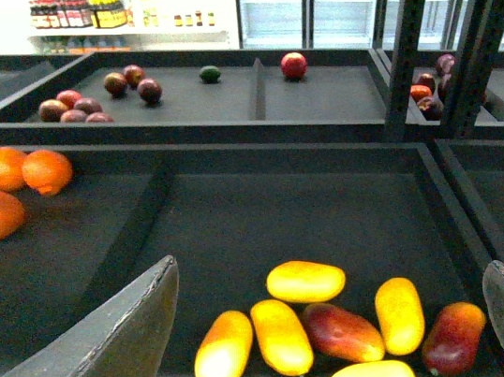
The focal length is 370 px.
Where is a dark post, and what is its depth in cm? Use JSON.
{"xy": [412, 44], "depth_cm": 78.6}
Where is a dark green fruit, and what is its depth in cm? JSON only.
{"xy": [211, 74], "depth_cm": 146.9}
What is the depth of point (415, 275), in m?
0.64
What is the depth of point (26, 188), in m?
0.85
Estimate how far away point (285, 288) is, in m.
0.58
